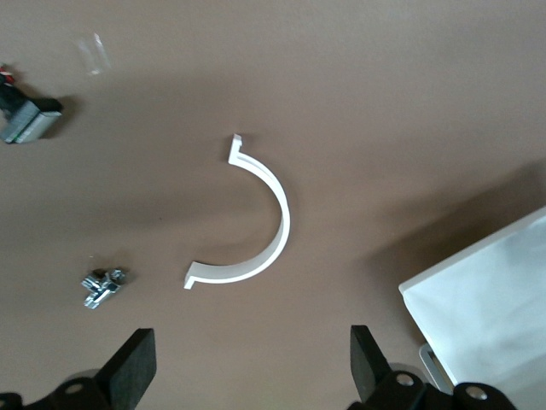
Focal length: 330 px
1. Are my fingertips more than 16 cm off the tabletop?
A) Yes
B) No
A
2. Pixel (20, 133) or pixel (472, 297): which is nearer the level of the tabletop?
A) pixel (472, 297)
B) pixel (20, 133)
B
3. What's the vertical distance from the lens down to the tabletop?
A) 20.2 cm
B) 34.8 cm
B
